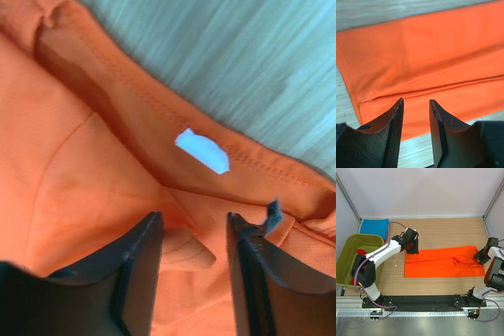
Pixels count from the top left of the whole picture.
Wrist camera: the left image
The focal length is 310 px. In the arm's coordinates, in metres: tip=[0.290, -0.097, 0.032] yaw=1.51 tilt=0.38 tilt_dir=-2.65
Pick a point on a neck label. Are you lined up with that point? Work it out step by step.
Neck label: pixel (202, 150)
Where the gripper would land: (200, 200)
Gap right in the image ≈ 0.002 m
Gap up in the image ≈ 0.033 m
Image right, in the arm's axes = (cos(yaw), sin(yaw)) = (cos(1.51), sin(1.51)) = (0.061, 0.998)
Image up, in the arm's axes = (-sin(yaw), cos(yaw)) = (-0.998, 0.061)
Move = gap right · image right + gap up · image up = 0.002 · (0.061, 0.998) + 0.033 · (-0.998, 0.061) = (-0.033, 0.004) m
Target = tip + move = (0.290, -0.097) + (-0.033, 0.004) = (0.257, -0.093) m
Distance to move = √((-0.033)² + 0.004²) = 0.033 m
Lined up (within 0.02 m)? 0.033 ≥ 0.02, so no
